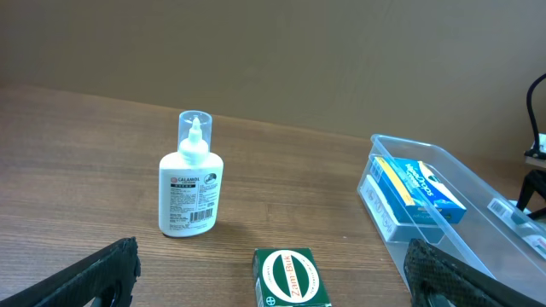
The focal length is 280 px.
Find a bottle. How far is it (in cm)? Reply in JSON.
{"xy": [190, 166], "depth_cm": 26.2}
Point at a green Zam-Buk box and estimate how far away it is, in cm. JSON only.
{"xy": [287, 277], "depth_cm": 26.2}
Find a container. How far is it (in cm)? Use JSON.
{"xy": [496, 240], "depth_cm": 34.4}
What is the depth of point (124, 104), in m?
0.559
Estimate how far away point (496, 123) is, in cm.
69.3
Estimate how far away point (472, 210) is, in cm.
38.0
